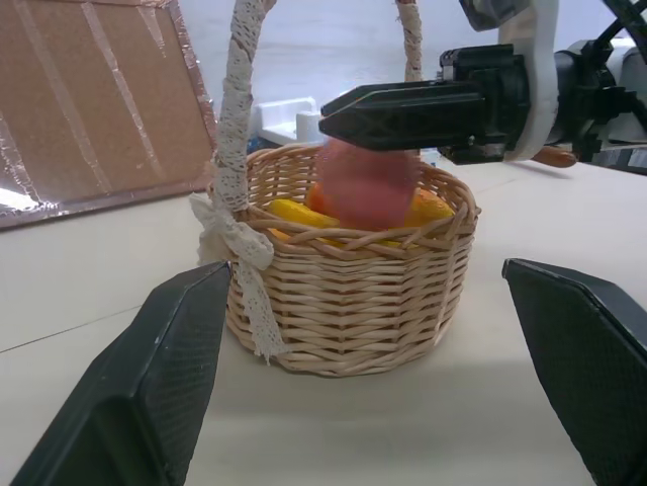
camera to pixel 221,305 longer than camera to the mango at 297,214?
No.
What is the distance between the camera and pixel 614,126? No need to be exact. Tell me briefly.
19 centimeters.
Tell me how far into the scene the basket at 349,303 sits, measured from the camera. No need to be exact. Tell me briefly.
Somewhere near 22 centimeters.
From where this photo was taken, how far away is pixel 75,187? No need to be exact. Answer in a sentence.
The depth is 51 centimeters.
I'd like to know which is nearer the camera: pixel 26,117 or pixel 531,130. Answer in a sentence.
That's pixel 531,130.
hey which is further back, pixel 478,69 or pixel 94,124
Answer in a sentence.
That's pixel 94,124.
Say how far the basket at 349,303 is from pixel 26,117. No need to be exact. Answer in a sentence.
I'd say 51 centimeters.
